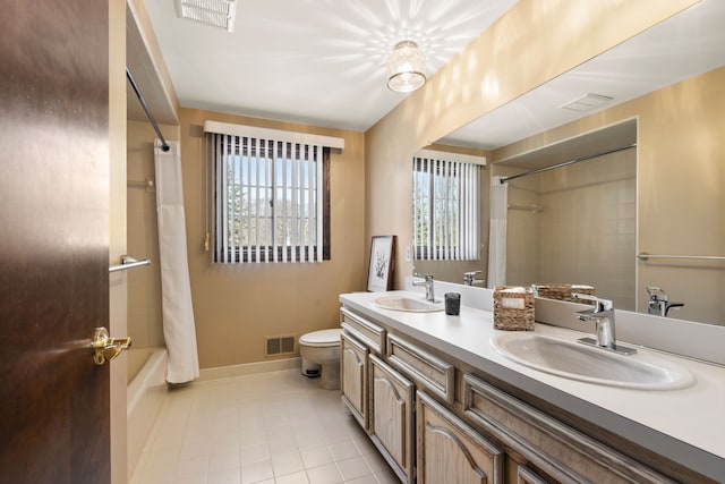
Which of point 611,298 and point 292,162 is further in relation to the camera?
point 292,162

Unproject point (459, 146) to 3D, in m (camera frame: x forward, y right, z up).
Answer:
(2.13, 0.62, 0.61)

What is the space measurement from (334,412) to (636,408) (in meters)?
2.03

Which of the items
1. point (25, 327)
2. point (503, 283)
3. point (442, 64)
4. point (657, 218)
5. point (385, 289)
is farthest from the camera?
point (385, 289)

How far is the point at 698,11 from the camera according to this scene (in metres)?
1.05

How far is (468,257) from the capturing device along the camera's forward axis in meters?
2.10

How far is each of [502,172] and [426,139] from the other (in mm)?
702

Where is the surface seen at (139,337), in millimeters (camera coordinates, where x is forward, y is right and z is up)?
(2701, -1798, -769)

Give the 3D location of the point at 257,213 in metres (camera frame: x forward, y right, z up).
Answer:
(3.02, -0.95, 0.26)

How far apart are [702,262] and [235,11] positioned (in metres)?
2.19

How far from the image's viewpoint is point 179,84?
2.47m

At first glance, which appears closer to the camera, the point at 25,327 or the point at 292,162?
the point at 25,327

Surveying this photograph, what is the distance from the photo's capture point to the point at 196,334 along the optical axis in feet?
9.53

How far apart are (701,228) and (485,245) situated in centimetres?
100

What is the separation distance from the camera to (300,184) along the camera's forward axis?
10.4 ft

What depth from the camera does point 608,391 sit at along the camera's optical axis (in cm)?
80

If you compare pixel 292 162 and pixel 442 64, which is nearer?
pixel 442 64

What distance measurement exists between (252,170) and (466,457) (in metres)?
2.69

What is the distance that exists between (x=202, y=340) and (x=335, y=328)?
121 cm

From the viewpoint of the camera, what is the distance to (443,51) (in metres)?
2.04

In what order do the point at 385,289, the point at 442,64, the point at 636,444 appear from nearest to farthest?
the point at 636,444 → the point at 442,64 → the point at 385,289

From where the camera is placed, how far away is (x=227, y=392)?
2697 millimetres

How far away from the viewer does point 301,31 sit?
1.86 meters
